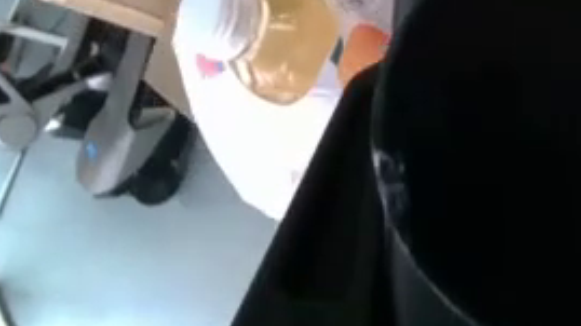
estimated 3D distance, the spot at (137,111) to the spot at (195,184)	24.8cm
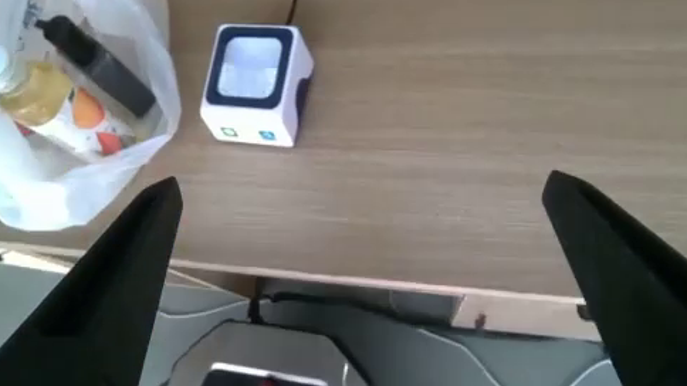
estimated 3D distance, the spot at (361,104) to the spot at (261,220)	16.8cm
